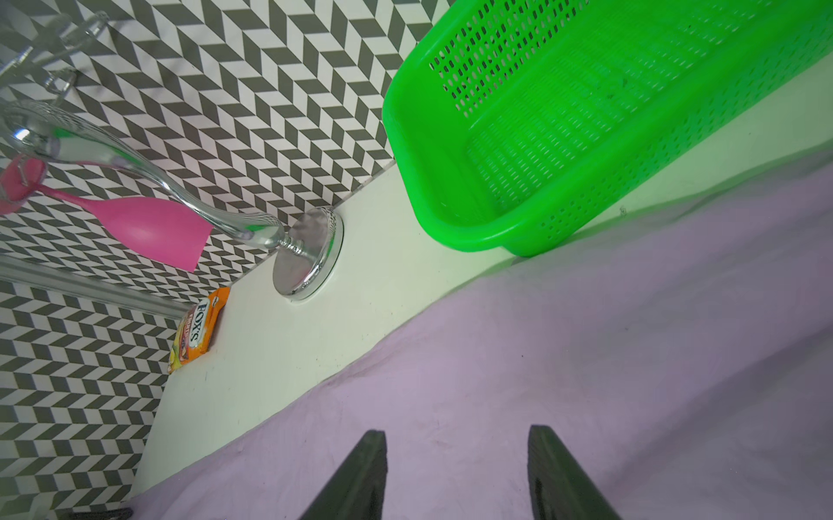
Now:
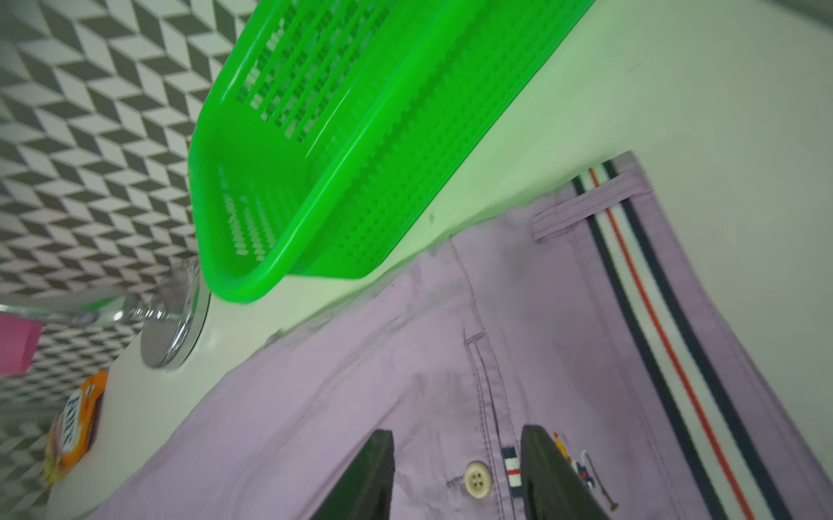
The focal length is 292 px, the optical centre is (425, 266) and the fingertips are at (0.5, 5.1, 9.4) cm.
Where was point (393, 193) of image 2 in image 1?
[617, 176]
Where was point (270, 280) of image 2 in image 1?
[504, 237]
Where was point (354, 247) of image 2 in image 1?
[557, 222]
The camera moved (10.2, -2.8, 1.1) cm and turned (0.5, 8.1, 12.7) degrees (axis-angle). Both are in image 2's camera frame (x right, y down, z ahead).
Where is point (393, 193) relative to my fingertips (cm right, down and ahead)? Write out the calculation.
Match in image 1: (617, 176)
Lens distortion: small
With the camera's turn undone = (617, 176) rotated by (-0.5, -8.1, -12.7) degrees = (541, 152)
Parallax in x = 541 − 393 = 148 px
Pixels from centre = 541 − 425 = 116 px
Depth = (focal length × move right − pixels from centre × move ahead) / parallax = (292 × 10.2 − 116 × 1.1) / 148 = (2978.4 − 127.6) / 148 = 2850.8 / 148 = 19.3 cm
Right of the camera ≈ -2.1 cm
Down from the camera ≈ -4.5 cm
From the fingertips = (right, down, depth) − fingertips = (-2.1, -4.5, 19.3) − (0.5, 5.1, 9.4) = (-2.6, -9.6, 9.9) cm
Between the fingers? no
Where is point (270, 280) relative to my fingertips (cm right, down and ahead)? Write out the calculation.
Match in image 1: (504, 237)
Lens distortion: small
With the camera's turn undone = (504, 237) rotated by (-0.5, -8.1, -12.7) degrees = (454, 229)
Parallax in x = 454 − 270 = 184 px
Pixels from centre = 454 − 425 = 29 px
Depth = (focal length × move right − pixels from centre × move ahead) / parallax = (292 × 10.2 − 29 × 1.1) / 184 = (2978.4 − 31.9) / 184 = 2946.5 / 184 = 16.0 cm
Right of the camera = (x − centre x) × depth / focal length = (270 − 425) × 16.0 / 292 = -8.5 cm
Down from the camera = (y − centre y) × depth / focal length = (280 − 266) × 16.0 / 292 = 0.8 cm
From the fingertips = (right, down, depth) − fingertips = (-8.5, 0.8, 16.0) − (0.5, 5.1, 9.4) = (-9.0, -4.3, 6.6) cm
Between the fingers? no
